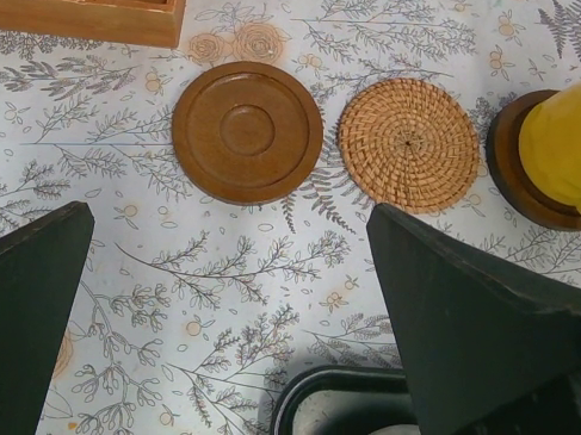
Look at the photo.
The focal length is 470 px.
(1) From this photo, how wide is the woven coaster at pixel (408,142) in meters? Format: JSON
Solution: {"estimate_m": 0.104}
(2) At what distance from the camera does the woven coaster at pixel (408,142) appear in meters? Format: JSON
Solution: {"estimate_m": 0.345}
